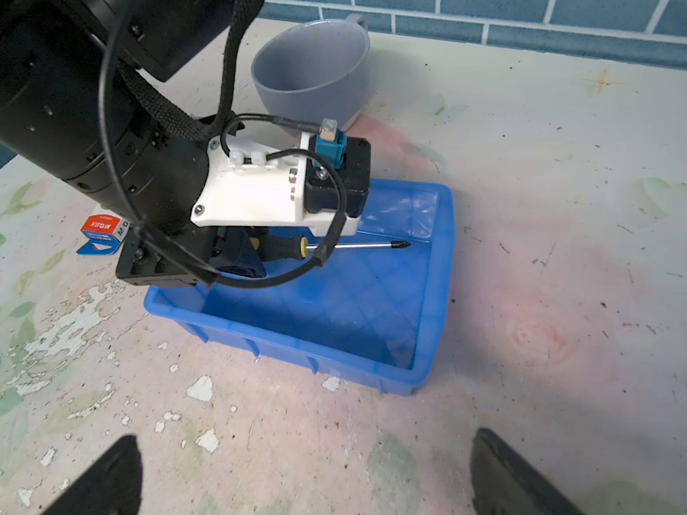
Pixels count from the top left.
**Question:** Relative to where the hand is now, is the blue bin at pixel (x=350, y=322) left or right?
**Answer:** right

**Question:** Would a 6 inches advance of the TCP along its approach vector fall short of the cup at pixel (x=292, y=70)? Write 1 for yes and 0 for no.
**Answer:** 1

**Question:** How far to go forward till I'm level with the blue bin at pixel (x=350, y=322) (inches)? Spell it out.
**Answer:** seven inches

